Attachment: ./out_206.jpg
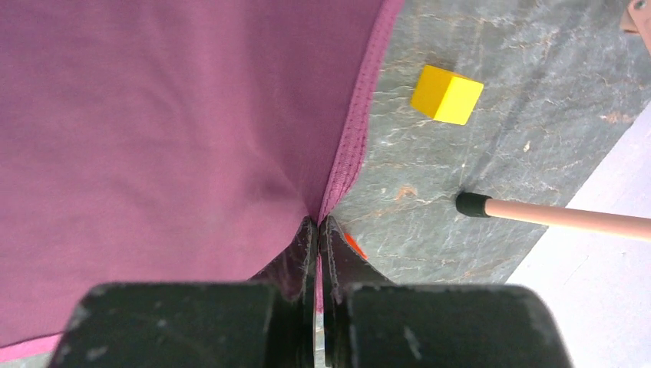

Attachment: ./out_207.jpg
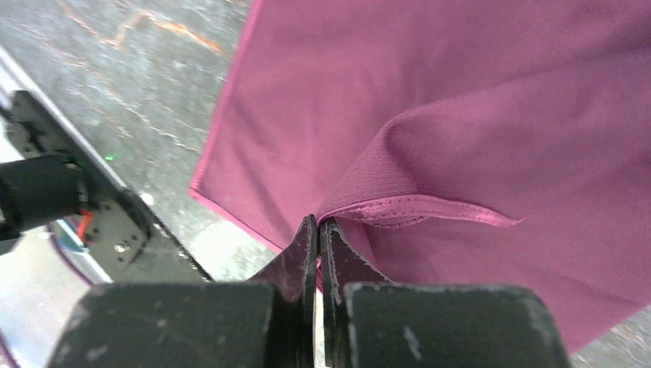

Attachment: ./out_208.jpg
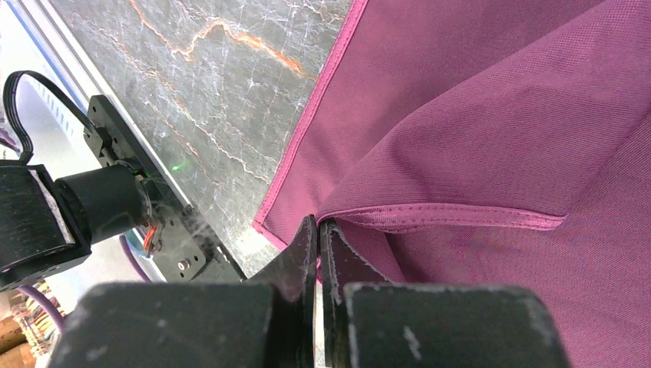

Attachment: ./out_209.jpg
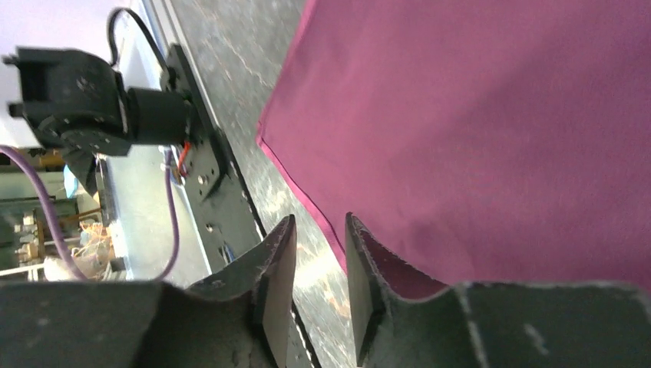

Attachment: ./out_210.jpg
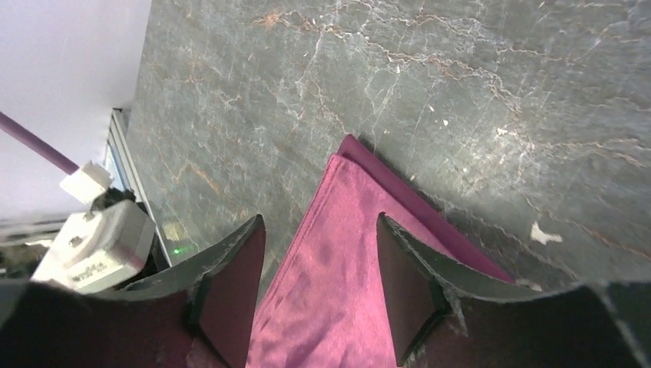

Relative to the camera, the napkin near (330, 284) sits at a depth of 0.219 meters.
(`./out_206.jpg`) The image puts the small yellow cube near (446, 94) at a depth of 0.181 meters.
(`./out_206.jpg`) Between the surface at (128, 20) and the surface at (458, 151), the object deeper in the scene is the surface at (458, 151).
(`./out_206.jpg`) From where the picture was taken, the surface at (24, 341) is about 0.177 meters away.
